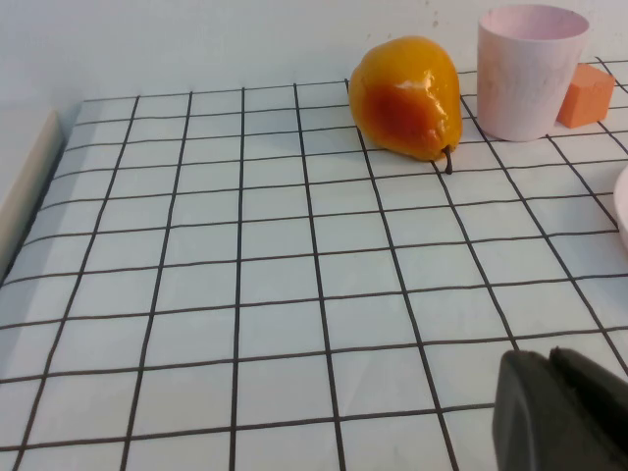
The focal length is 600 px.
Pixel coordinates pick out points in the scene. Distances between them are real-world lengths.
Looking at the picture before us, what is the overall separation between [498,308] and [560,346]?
0.129 feet

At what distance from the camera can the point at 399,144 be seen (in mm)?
457

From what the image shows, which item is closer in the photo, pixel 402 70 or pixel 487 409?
pixel 487 409

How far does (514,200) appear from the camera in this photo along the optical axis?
1.403 feet

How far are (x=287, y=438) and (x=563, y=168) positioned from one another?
0.993 feet

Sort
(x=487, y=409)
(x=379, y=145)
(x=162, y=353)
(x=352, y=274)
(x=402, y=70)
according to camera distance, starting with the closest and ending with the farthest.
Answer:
(x=487, y=409)
(x=162, y=353)
(x=352, y=274)
(x=402, y=70)
(x=379, y=145)

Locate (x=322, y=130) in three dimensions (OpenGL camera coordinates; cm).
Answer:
(0.5, 9.7, -52.1)

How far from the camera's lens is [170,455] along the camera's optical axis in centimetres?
28.4

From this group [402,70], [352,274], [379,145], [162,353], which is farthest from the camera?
[379,145]

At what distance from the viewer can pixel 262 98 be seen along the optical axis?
1.882ft

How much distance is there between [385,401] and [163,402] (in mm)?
113

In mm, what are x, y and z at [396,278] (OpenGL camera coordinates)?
(50, -23, -370)

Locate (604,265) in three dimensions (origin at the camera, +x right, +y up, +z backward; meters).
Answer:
(0.178, -0.015, -0.371)

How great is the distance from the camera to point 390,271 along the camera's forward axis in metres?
0.376

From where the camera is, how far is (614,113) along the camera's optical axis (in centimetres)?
51.8

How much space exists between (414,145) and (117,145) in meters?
0.254

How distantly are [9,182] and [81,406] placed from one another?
0.243m

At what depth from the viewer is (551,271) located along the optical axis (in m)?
0.369

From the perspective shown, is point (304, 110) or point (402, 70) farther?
point (304, 110)

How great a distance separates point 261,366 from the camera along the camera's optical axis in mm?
321

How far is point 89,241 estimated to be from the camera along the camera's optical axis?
16.27 inches

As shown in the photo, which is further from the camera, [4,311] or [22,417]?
[4,311]

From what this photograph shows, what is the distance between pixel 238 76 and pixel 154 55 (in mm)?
81
